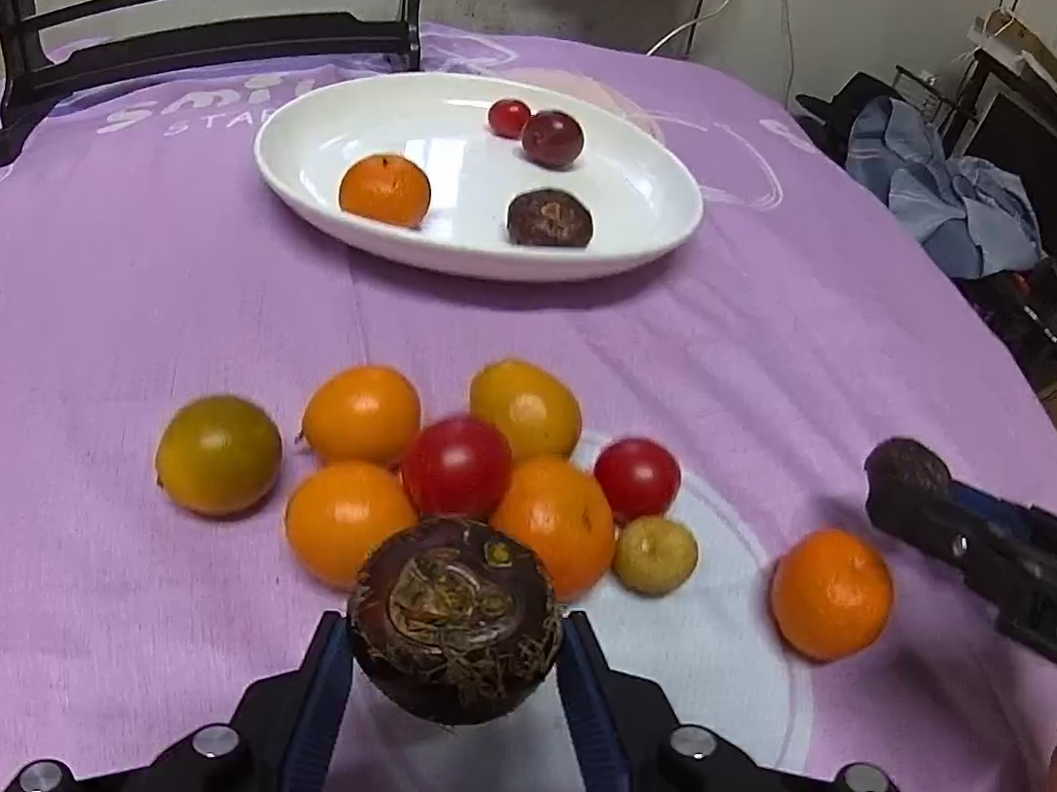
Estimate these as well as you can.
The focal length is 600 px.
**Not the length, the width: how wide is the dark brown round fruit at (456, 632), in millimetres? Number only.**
41

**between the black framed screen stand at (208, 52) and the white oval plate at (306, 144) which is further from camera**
black framed screen stand

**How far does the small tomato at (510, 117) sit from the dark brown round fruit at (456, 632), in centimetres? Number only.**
36

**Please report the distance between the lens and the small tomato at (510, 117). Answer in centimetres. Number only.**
35

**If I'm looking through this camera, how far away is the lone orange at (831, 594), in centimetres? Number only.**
16

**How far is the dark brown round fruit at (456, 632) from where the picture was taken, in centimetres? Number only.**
11

